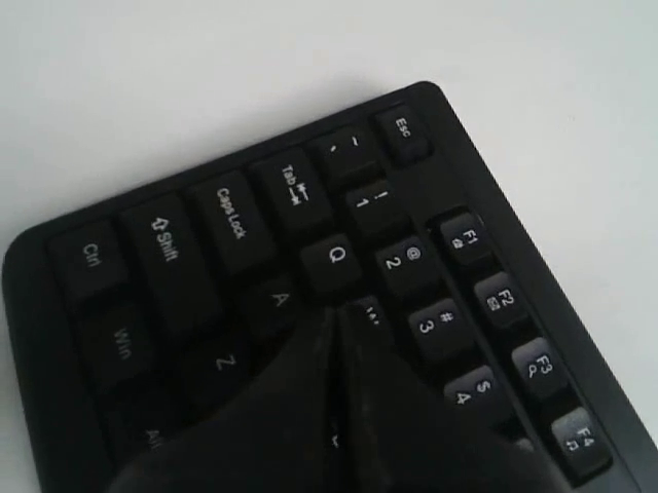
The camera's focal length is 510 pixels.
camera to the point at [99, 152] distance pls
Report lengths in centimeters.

16.0 cm

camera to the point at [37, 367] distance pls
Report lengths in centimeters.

12.8 cm

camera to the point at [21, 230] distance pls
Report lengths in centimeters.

15.0 cm

